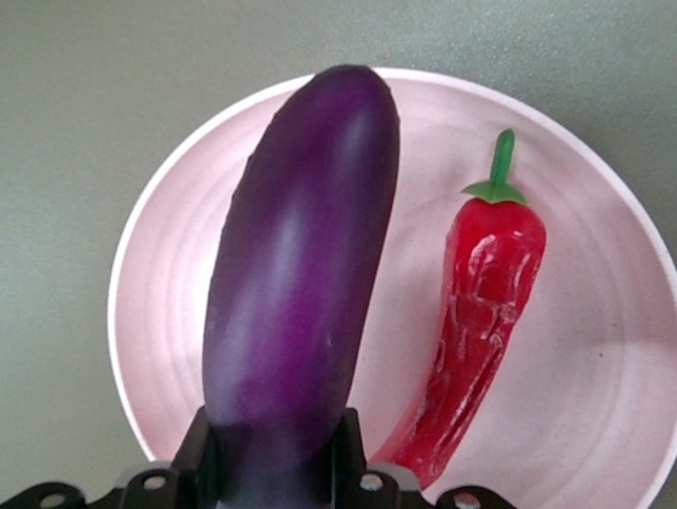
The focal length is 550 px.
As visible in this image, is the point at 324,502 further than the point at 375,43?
No

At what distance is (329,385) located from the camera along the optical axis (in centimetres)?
12.8

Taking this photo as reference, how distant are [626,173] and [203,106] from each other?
149 millimetres

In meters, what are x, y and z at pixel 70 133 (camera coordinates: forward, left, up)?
(0.218, 0.110, 0.049)

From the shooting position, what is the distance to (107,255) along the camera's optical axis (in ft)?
0.749

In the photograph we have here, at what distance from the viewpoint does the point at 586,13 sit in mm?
173

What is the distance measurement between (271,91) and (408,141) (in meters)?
0.048

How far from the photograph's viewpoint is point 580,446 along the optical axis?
0.639 ft

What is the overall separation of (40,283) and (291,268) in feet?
0.569

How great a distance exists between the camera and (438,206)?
0.617 ft

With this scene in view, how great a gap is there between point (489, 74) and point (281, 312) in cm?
11.5

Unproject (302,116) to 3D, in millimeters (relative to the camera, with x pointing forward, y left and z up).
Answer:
(118, 8, 30)

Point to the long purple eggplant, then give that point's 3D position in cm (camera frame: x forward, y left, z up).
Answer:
[298, 294], at (11.7, 0.9, -0.8)

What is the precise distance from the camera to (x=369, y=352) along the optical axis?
0.209 meters

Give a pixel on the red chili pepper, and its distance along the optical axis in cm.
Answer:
(476, 310), 17.7 cm

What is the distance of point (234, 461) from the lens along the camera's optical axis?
13.4cm

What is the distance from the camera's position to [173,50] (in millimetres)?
201

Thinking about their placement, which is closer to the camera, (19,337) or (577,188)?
(577,188)

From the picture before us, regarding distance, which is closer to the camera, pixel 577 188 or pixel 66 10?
pixel 577 188
